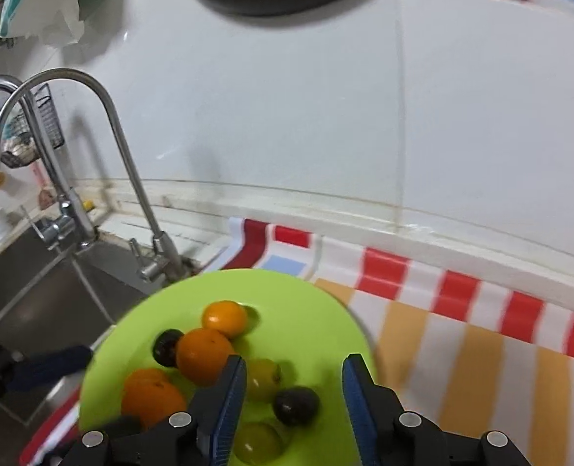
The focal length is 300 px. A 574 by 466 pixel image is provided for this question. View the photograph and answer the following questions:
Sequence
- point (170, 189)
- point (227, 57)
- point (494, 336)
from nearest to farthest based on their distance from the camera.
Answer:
1. point (494, 336)
2. point (227, 57)
3. point (170, 189)

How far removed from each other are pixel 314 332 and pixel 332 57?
0.696 ft

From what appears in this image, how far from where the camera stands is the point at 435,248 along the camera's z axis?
234mm

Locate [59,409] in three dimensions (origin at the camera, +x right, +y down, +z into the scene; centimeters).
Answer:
(-21.0, 14.6, 18.0)

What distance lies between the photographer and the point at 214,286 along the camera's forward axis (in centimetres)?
26.4

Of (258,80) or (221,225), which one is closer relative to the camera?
(258,80)

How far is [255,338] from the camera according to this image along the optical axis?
0.223 metres

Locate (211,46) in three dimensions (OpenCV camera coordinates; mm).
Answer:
(-74, -186, 252)

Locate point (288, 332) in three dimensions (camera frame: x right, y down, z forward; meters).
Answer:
(0.001, 0.074, 0.220)

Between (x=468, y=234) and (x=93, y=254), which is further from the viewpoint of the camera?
(x=93, y=254)

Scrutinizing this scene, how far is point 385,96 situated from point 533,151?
119 mm

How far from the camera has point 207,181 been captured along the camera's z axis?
14.26 inches

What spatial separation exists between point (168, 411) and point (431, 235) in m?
0.241

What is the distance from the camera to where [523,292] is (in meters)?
0.198

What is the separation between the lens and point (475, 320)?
20.9 cm

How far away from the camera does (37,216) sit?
0.701 meters

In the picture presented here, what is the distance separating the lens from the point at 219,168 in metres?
0.340

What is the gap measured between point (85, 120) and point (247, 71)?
384 mm

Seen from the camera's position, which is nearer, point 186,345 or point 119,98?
point 186,345

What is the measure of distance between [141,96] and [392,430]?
42.0 centimetres

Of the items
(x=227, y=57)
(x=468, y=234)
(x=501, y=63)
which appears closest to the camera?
(x=501, y=63)

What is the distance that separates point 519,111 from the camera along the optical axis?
0.153m

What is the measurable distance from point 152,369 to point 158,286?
161mm
